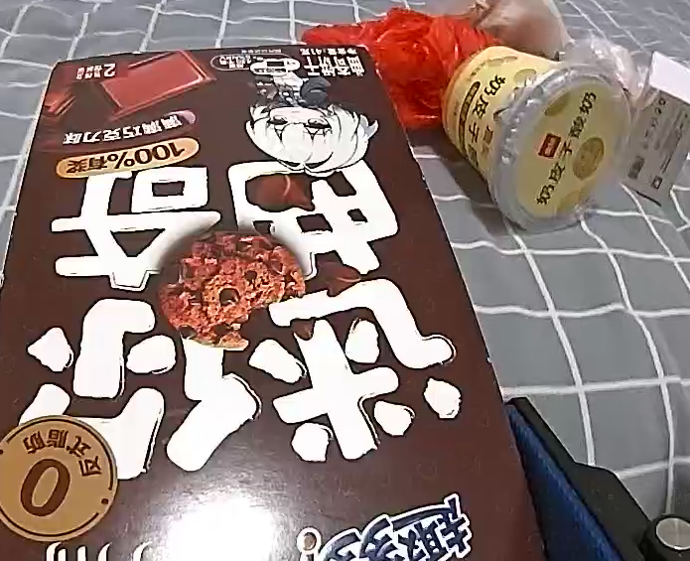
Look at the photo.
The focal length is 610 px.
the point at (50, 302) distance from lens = 0.10 m.
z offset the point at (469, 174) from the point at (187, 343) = 0.22 m.
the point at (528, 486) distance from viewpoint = 0.10 m.
